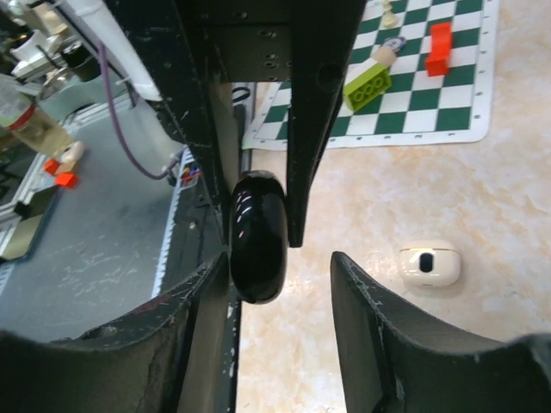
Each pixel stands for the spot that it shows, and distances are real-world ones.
distance point [183, 79] to point [413, 191]: 33.1 cm
estimated depth of point [183, 79]: 12.2 cm
point [523, 280] depth from viewpoint: 30.4 cm
est. distance point [205, 146] to point [238, 271]: 4.8 cm
lens-to-point [205, 146] distance: 13.7 cm
measured depth of point [510, 311]: 29.5 cm
range delta point [413, 191] minus point [238, 271]: 25.9 cm
